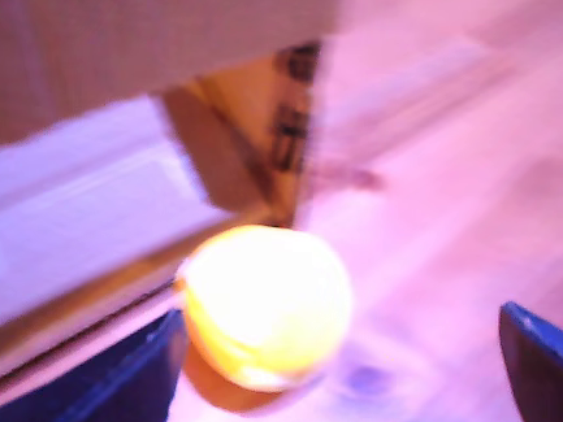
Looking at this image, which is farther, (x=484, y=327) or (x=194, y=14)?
(x=484, y=327)

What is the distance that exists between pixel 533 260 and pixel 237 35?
168 mm

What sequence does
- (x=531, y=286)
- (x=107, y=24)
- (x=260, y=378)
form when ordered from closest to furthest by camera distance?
(x=107, y=24), (x=260, y=378), (x=531, y=286)

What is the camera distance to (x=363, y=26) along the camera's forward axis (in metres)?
0.362

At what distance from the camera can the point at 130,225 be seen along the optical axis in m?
0.249

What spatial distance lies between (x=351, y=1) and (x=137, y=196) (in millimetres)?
209

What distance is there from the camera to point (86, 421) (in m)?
0.090

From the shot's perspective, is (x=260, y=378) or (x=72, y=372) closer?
(x=72, y=372)

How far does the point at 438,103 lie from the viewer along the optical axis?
0.318 meters

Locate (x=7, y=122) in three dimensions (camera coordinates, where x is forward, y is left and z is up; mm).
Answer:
(136, 62, 20)

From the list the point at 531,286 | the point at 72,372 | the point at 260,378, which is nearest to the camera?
the point at 72,372

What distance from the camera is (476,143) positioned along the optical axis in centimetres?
29.9

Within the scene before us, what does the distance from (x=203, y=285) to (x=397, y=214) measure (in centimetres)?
10.2

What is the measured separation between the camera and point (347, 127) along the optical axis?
0.982 ft

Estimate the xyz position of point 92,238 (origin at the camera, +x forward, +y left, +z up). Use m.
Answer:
(0.244, 0.076, -0.011)

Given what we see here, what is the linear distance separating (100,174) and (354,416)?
5.89 inches

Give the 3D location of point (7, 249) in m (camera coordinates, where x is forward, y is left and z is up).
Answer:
(0.238, 0.107, -0.015)

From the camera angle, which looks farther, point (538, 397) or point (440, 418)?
point (440, 418)

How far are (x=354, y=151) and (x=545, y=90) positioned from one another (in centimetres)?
13.1

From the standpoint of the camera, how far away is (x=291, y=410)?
20.3 centimetres

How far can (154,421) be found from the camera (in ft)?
0.373

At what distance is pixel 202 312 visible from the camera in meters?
0.197

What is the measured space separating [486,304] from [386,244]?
0.047 meters
